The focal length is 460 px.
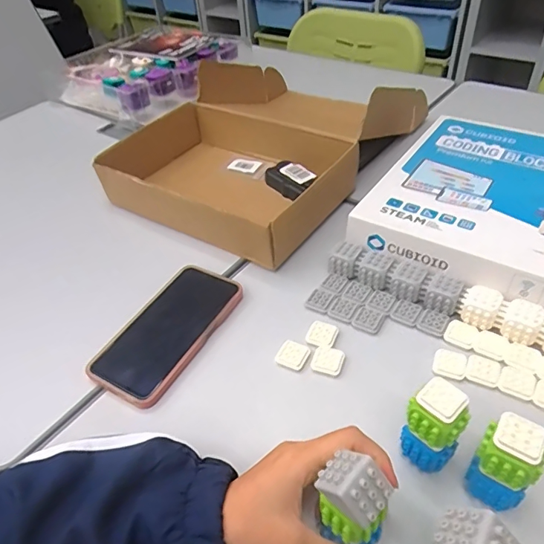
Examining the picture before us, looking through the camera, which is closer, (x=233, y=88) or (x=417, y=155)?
(x=417, y=155)

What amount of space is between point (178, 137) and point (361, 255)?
38.6cm

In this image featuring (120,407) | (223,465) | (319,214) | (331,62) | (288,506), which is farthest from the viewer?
(331,62)

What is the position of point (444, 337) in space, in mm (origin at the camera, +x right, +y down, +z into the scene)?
(168, 64, 445)

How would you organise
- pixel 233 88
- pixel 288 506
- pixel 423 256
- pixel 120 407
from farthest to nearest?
pixel 233 88 > pixel 423 256 > pixel 120 407 > pixel 288 506

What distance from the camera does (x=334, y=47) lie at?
3.854 feet

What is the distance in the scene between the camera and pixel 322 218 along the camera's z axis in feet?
1.927

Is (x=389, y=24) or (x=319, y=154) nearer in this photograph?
(x=319, y=154)

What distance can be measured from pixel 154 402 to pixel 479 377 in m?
0.297

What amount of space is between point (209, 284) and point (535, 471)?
0.350 metres

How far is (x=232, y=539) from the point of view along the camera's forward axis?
28.5 cm

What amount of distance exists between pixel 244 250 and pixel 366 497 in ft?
1.111

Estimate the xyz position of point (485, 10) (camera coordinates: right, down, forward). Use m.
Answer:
(0.742, -0.910, 1.581)

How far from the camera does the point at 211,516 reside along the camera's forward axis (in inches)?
11.69

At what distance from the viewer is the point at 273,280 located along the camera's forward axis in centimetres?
52.7

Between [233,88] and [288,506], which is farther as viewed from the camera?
[233,88]

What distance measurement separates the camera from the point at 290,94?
88.2cm

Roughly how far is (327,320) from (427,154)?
10.84 inches

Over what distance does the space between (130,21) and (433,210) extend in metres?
2.489

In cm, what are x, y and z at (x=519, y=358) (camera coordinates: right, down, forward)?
(22.6, 7.9, 41.7)

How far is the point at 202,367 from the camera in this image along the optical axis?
44.8cm

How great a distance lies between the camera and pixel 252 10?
2.013 m

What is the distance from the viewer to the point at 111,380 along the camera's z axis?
0.446 m
